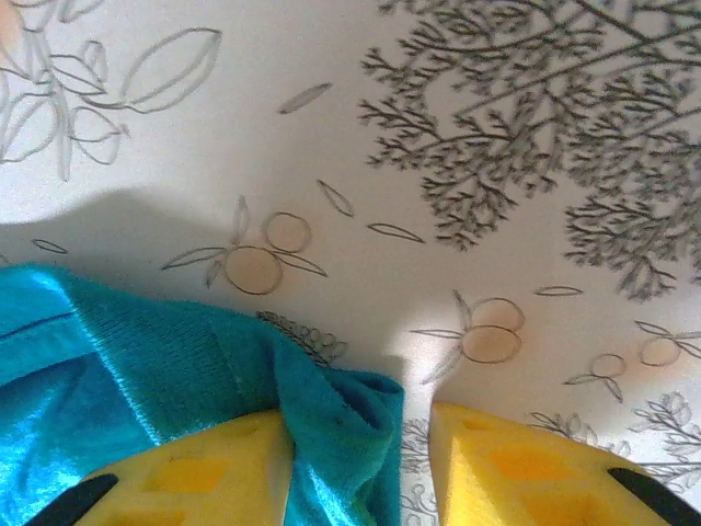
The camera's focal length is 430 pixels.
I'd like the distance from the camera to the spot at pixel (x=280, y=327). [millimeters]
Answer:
The distance between the lens and the spot at pixel (x=280, y=327) is 87 mm.
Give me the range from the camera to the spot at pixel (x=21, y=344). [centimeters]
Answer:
From the lens, the spot at pixel (x=21, y=344) is about 9.1 cm away.
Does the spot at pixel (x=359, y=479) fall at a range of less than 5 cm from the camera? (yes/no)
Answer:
no
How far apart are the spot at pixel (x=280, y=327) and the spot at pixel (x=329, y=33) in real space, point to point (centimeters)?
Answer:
A straight line from the spot at pixel (x=280, y=327) to the spot at pixel (x=329, y=33) would be 5.4 cm long.
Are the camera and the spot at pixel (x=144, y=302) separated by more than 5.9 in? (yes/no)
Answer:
no
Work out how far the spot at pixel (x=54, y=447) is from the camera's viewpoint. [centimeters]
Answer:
The spot at pixel (x=54, y=447) appears at a camera distance of 9.6 cm.
